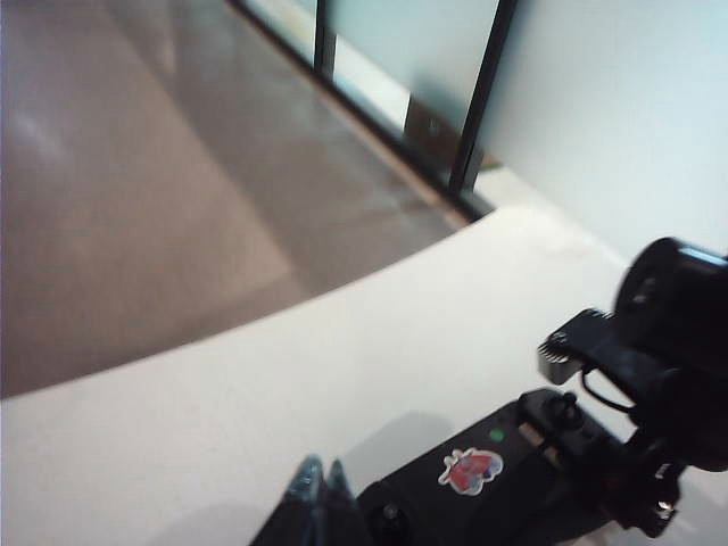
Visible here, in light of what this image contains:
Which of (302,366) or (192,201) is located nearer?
(302,366)

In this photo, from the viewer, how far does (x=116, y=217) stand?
58.12 inches

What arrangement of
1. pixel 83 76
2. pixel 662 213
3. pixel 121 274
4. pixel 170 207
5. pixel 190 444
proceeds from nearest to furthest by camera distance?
pixel 190 444
pixel 662 213
pixel 121 274
pixel 170 207
pixel 83 76

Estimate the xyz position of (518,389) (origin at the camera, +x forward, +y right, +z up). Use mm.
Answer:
(463, 129, -103)

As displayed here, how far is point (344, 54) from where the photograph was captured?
82.52 inches

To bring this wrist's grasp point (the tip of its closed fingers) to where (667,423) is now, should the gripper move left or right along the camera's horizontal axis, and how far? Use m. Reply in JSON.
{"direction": "right", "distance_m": 0.182}

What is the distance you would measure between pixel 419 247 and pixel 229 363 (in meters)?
1.202

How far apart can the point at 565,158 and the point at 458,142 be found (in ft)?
1.344

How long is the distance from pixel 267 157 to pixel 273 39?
3.069 feet

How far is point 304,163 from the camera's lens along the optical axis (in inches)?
71.70

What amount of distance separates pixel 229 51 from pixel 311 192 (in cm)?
107.6

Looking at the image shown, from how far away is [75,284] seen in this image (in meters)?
1.286

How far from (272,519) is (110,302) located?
4.399 feet

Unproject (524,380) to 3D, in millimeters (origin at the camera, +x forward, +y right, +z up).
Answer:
(471, 138, -97)

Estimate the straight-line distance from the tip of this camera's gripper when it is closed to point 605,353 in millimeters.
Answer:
288

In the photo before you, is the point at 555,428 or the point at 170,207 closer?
the point at 555,428

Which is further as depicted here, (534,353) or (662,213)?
(662,213)

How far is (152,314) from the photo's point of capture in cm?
125.9

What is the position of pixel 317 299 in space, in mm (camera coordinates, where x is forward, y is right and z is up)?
(502, -54, -25)

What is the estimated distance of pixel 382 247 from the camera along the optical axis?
1568 mm

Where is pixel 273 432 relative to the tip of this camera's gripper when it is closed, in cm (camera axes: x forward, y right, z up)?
(30.1, -6.7, -8.3)

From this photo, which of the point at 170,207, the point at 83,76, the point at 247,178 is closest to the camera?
the point at 170,207

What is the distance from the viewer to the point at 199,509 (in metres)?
0.349

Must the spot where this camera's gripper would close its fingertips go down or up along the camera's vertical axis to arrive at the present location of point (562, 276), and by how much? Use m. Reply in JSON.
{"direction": "up", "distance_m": 0.035}

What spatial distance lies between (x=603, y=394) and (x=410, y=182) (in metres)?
1.441

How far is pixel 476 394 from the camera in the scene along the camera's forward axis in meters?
0.452

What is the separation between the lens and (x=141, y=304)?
1.276 metres
